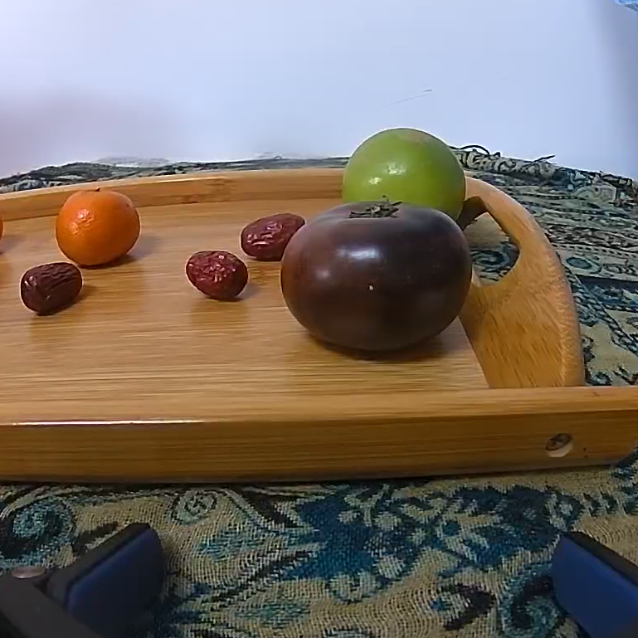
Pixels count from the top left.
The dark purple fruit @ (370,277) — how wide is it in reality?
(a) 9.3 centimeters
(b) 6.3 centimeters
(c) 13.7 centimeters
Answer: b
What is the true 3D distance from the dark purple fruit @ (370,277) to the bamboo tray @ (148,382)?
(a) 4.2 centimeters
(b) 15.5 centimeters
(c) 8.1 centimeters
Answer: c
